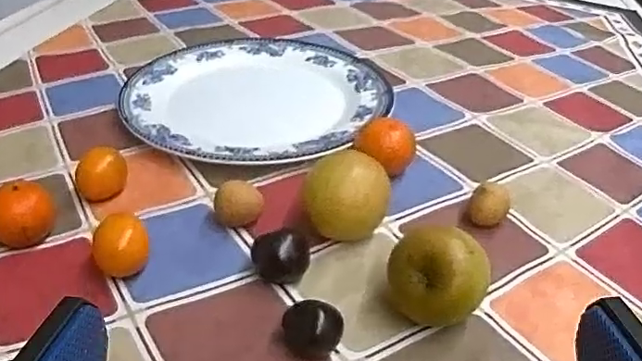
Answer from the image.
[request] Which way should the gripper drift, left or right, to bump into the plate at column 222, row 101?
A: right B: left
[reply] B
[request] To make the centring error on the green apple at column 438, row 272 worse, should the camera be rotated right or left?
A: right B: left
[reply] B
